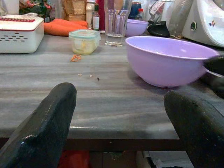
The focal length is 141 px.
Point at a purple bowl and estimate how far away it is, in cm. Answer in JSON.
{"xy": [168, 59], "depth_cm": 17.6}
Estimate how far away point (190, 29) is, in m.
0.63
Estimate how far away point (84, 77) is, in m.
0.24
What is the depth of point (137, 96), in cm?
20.5
